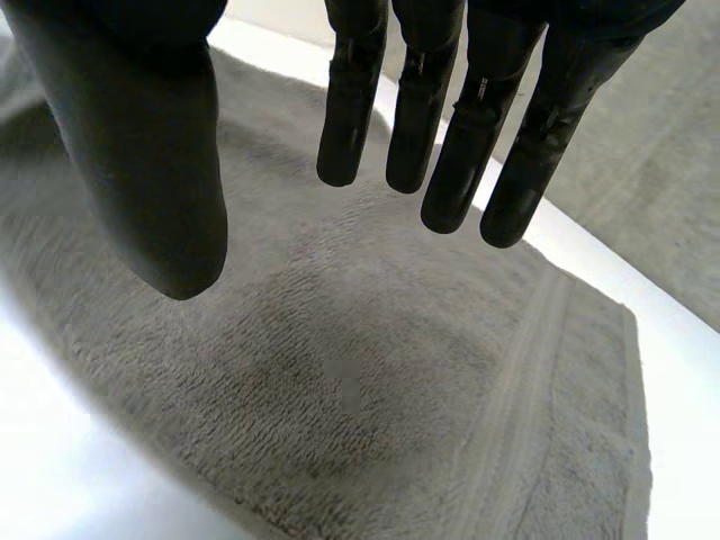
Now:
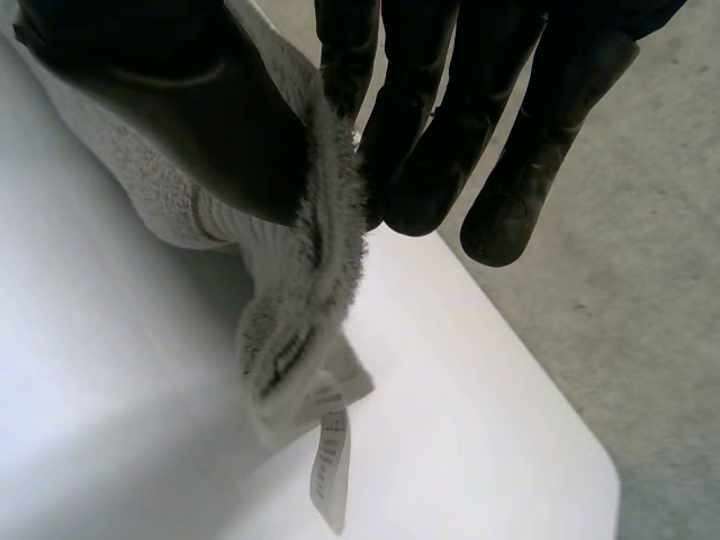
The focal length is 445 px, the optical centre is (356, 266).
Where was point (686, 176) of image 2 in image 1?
out of view
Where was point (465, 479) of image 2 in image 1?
out of view
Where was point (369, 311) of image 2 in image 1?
[697, 449]
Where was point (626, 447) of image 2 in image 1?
out of view
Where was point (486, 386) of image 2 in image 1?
out of view
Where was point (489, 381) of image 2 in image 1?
out of view
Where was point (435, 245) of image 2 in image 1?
[707, 334]
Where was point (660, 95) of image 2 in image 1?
out of view
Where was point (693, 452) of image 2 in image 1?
out of view
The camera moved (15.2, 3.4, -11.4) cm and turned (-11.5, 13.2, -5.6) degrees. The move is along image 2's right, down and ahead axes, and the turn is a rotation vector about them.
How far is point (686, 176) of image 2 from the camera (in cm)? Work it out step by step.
In image 1: out of view, so can't triangulate
Estimated depth ≈ 55.9 cm
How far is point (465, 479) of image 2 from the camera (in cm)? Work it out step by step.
In image 1: out of view, so can't triangulate
Estimated depth ≈ 48.7 cm
